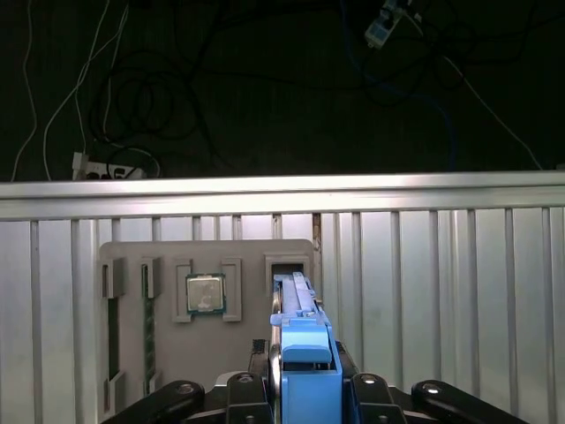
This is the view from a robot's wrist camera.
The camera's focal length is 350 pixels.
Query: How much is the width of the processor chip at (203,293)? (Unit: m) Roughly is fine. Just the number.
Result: 0.04
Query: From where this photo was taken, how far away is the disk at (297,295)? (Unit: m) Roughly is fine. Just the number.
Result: 0.19
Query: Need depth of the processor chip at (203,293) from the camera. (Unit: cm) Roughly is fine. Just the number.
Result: 33
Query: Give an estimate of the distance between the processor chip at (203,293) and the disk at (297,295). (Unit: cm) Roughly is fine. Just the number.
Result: 16
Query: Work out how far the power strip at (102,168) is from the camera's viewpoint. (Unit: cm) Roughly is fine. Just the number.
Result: 115
